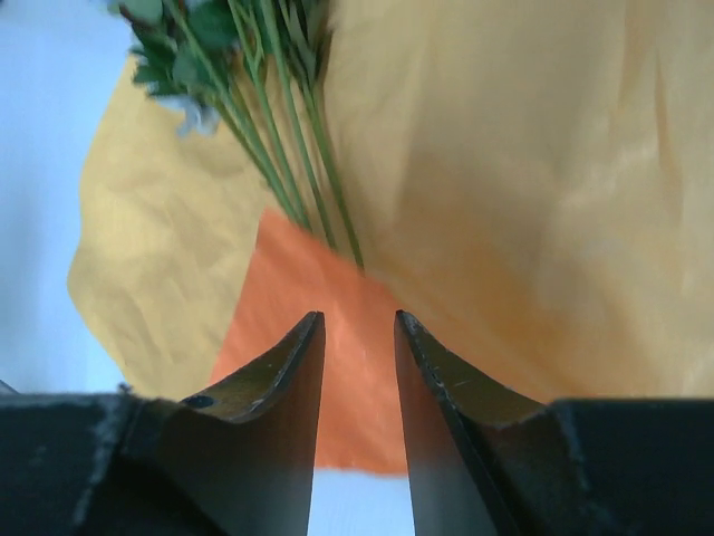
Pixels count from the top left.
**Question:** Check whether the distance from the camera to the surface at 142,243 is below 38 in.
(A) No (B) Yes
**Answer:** (B)

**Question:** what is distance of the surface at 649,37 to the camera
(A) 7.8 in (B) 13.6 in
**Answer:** (A)

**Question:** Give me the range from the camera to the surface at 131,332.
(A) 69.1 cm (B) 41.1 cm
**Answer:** (B)

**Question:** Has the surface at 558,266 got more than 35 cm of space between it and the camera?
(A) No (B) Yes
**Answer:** (A)

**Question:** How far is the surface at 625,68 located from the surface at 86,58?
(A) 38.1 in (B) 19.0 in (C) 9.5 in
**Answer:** (B)

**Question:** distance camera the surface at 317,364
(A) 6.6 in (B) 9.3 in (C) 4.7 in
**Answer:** (C)

